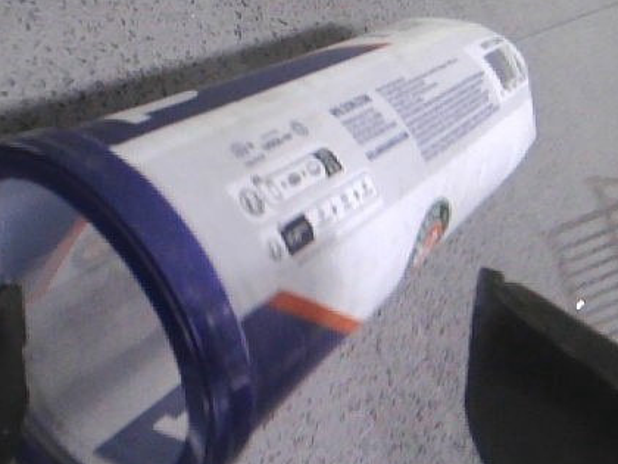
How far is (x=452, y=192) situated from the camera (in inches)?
8.07

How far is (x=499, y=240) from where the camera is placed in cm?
39.8

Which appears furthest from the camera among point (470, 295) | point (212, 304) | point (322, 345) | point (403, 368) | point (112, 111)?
point (470, 295)

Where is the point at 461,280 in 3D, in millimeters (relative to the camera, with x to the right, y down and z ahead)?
(72, 22, 354)

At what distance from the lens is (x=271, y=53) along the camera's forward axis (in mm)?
271

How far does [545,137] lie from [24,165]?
42.3 centimetres

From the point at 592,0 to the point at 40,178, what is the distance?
25.72 inches

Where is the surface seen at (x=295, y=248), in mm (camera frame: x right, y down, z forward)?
(-3, 3, 143)

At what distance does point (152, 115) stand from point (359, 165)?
0.05m

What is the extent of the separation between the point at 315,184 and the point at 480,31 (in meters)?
0.14

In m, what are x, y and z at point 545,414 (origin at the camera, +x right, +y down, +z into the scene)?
(0.028, 0.021, 0.091)

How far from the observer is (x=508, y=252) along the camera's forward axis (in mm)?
403

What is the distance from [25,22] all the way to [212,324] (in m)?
0.12

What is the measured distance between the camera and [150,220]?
120 mm

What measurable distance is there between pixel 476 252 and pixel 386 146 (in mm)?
204

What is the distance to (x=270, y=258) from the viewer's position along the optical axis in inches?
5.39

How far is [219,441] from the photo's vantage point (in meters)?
0.12

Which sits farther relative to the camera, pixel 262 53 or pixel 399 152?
pixel 262 53

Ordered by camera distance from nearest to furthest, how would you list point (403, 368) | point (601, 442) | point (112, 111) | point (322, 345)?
point (601, 442) → point (322, 345) → point (112, 111) → point (403, 368)

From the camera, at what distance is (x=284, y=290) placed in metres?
0.14

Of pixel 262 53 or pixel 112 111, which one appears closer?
pixel 112 111

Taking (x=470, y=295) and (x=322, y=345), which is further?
(x=470, y=295)

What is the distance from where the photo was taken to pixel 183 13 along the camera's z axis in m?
0.24
